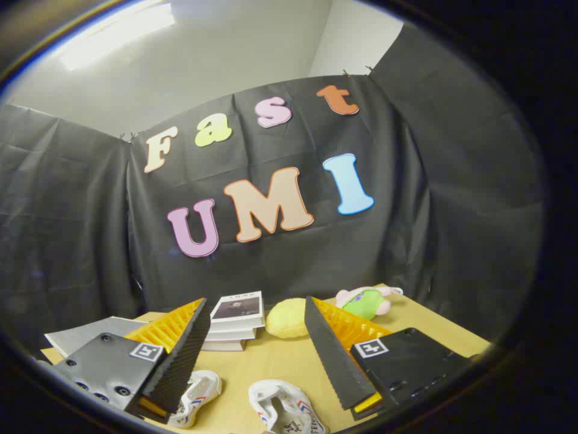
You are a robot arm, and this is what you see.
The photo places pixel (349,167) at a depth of 88.4cm.
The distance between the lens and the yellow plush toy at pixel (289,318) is 46.0cm.
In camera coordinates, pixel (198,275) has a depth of 89.7cm.
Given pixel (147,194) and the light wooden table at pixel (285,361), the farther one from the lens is pixel (147,194).
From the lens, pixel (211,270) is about 89.9cm away.
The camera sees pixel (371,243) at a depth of 81.7cm.
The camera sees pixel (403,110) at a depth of 81.7cm.
